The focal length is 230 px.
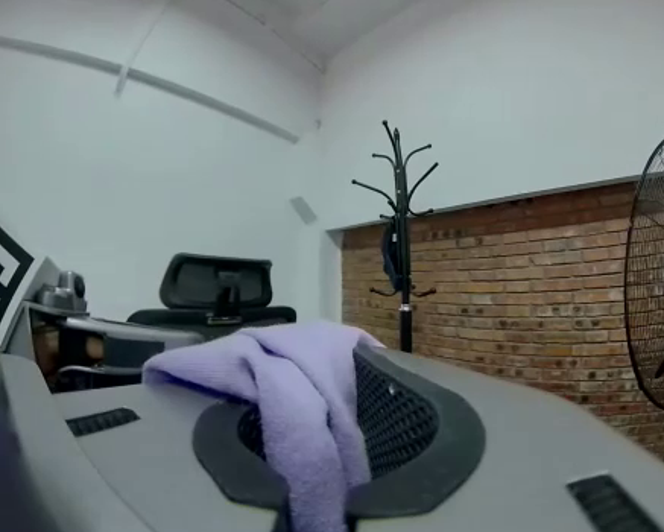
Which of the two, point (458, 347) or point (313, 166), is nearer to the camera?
point (458, 347)

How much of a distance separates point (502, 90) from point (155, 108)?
72.12 inches

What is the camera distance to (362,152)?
1.38 metres

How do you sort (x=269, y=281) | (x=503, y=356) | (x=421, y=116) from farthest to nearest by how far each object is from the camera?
(x=421, y=116), (x=503, y=356), (x=269, y=281)

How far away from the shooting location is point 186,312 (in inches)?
21.41

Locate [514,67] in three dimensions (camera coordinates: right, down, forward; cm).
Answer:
(89.3, -93.9, 67.5)

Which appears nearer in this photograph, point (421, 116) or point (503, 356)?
point (503, 356)

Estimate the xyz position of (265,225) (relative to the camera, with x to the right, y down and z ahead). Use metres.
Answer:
(-0.435, -0.255, 1.442)

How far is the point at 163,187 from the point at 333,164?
1112 millimetres

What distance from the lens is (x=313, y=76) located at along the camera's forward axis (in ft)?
5.39

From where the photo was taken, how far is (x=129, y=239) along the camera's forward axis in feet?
3.02

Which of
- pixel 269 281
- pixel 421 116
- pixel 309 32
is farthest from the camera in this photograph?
pixel 309 32

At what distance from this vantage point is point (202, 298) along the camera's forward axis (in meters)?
0.57

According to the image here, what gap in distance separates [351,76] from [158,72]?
1.38 m

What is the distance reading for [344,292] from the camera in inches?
65.32

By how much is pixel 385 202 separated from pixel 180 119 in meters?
1.30

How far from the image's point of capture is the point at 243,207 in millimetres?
1340

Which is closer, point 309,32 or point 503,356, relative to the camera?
point 503,356

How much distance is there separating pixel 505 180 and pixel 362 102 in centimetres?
113.2

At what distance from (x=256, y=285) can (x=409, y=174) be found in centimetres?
96.2

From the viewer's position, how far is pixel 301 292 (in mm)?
1634

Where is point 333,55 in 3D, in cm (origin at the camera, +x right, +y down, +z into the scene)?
(-0.5, -194.9, 162.0)

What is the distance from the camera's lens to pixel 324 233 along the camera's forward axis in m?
1.61
